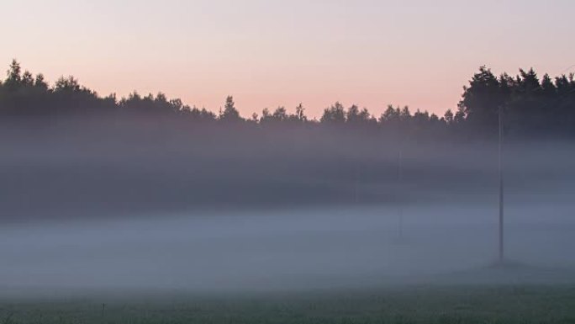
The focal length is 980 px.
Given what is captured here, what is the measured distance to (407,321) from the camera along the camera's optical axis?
17812 mm

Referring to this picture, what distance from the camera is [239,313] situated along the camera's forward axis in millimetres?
21484

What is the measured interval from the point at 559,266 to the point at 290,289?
26.9 meters

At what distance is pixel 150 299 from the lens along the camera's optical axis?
29.8m

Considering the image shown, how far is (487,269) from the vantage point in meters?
53.9

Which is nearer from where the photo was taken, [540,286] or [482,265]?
[540,286]

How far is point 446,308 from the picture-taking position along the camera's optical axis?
22.8 meters

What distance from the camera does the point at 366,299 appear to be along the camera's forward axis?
27062mm

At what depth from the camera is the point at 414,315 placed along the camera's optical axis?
1997 cm

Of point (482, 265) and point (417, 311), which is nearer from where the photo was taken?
point (417, 311)

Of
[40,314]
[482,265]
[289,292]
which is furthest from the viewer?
[482,265]

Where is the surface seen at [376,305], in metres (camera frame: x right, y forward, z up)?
(2.17, 23.92, -3.52)

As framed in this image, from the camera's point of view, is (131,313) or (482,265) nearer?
(131,313)

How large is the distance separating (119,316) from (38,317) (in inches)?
65.1

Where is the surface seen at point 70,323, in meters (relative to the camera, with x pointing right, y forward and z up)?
(-3.94, 17.73, -2.93)

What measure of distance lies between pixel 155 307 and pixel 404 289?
12.3 metres

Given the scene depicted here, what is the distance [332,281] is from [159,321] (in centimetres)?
2602

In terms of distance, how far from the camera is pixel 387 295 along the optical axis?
96.2 feet

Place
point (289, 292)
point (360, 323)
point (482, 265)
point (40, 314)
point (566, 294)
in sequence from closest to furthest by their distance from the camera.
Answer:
point (360, 323)
point (40, 314)
point (566, 294)
point (289, 292)
point (482, 265)

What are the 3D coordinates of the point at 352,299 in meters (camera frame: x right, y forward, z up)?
(1.80, 27.06, -3.79)

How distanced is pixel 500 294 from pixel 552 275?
19905 millimetres

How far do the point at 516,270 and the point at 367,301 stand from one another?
29.2m

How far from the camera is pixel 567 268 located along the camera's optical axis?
182ft
